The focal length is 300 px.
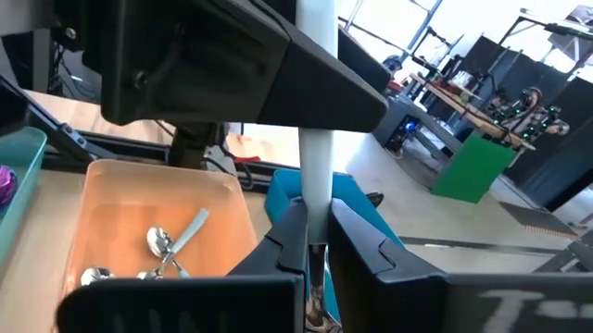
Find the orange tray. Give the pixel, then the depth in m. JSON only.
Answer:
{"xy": [93, 185], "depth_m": 0.360}

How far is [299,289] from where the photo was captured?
0.04 m

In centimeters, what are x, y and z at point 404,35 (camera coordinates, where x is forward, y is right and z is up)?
(415.9, 149.4, 181.3)

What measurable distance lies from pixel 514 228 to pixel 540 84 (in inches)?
71.47

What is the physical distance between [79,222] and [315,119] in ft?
1.06

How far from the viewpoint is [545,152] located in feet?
12.99

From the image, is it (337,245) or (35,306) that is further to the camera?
(35,306)

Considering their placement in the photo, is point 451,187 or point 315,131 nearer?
point 315,131

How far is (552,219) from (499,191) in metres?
0.81

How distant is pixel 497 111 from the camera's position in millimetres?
3205

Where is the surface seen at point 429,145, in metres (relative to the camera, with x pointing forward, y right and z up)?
(3.490, 1.540, 0.239)

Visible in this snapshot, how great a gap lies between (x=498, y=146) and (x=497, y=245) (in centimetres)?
95.9

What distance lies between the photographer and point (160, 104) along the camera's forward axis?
0.310 ft

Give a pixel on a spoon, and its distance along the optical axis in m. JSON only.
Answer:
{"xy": [316, 139], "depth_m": 0.101}

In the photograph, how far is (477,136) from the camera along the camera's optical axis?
286.8 cm

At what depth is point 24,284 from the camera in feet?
0.94

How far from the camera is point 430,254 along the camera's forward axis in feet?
7.19

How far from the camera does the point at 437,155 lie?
3.42 metres

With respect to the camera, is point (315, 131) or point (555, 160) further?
point (555, 160)
